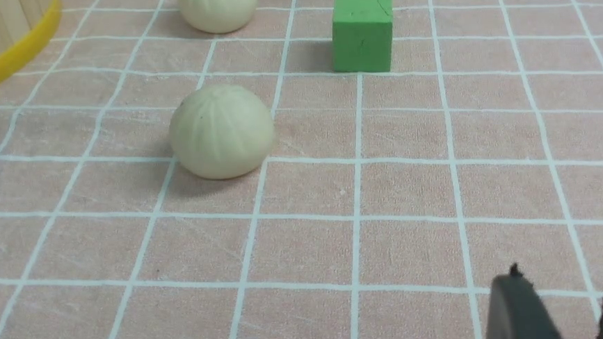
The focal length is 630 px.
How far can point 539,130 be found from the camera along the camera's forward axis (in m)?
0.344

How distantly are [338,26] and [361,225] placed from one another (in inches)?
5.38

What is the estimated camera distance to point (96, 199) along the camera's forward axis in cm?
32.9

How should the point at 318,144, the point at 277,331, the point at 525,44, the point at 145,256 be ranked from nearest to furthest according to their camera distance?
the point at 277,331, the point at 145,256, the point at 318,144, the point at 525,44

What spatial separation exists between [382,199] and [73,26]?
280mm

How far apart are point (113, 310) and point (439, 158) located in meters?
0.178

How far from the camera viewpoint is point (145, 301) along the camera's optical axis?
279 millimetres

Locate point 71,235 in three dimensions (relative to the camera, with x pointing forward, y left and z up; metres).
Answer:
(0.311, 0.112, -0.032)

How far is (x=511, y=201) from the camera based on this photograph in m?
0.307

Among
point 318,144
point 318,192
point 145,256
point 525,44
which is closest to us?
point 145,256

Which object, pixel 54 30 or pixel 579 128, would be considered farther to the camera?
pixel 54 30

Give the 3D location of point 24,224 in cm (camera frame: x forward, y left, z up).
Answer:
(31.9, 13.8, -2.7)

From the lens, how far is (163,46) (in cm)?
43.5

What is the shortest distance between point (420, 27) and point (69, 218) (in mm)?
259

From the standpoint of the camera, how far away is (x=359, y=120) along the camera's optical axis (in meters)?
0.362

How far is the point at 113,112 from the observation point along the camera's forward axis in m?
0.382

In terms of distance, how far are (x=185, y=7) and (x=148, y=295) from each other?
22.9 centimetres

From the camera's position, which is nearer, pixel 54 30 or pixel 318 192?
pixel 318 192

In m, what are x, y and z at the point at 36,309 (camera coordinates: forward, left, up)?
(0.281, 0.116, -0.061)

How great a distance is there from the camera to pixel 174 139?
1.057 ft

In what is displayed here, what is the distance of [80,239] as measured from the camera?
12.18 inches

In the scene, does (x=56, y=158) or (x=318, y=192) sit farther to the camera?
(x=56, y=158)

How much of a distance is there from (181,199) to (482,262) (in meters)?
0.151
